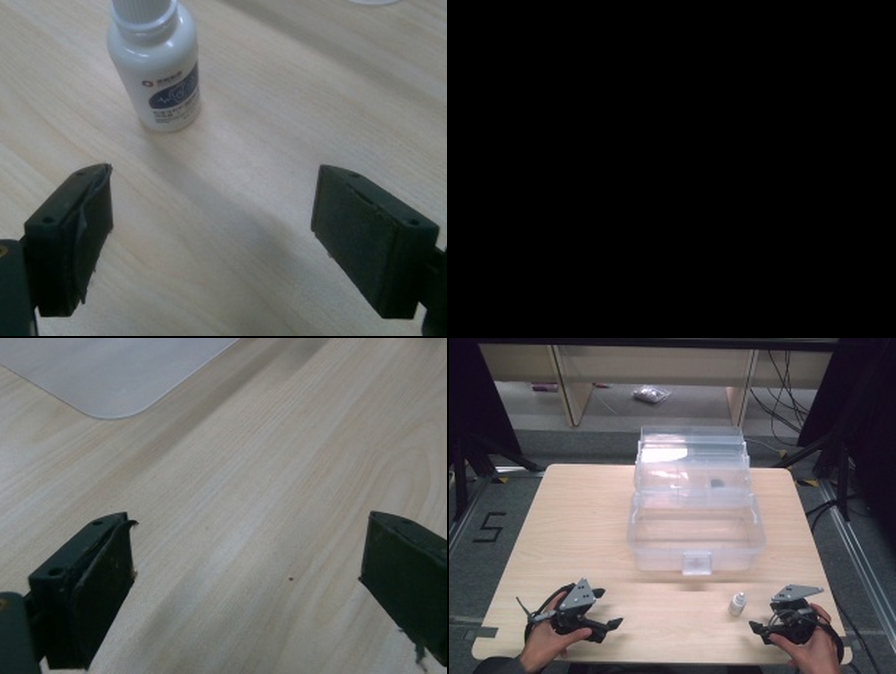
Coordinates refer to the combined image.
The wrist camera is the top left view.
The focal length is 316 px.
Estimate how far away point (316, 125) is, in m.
0.14
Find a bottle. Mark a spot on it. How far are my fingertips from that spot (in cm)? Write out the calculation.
Where the fingertips would meet: pixel (207, 180), depth ≈ 11.2 cm
Bottle: pixel (158, 60), depth ≈ 9.9 cm
Ahead = object depth - fingertip depth = 9.9 - 11.2 = -1.3 cm
Right of the fingertips ≈ -1.7 cm
Down from the fingertips ≈ -3.9 cm
Distance = √(ahead² + right² + down²) = √((-1.3)² + (-1.7)² + (-3.9)²) = 4.4 cm
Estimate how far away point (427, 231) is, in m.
0.06
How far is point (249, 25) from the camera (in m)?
0.16
